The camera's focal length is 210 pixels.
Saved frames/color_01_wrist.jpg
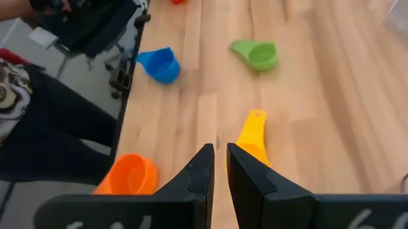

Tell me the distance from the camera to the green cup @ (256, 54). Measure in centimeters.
44 cm.
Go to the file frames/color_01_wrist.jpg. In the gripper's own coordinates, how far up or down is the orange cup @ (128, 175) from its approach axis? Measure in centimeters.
Down: 20 cm.
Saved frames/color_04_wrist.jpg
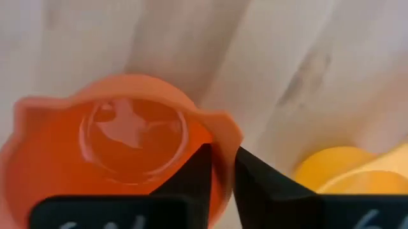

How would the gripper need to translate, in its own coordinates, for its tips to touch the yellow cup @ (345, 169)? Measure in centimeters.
Right: 7 cm; down: 1 cm; back: 0 cm.
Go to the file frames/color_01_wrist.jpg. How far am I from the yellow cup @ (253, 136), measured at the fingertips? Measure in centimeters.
26 cm.
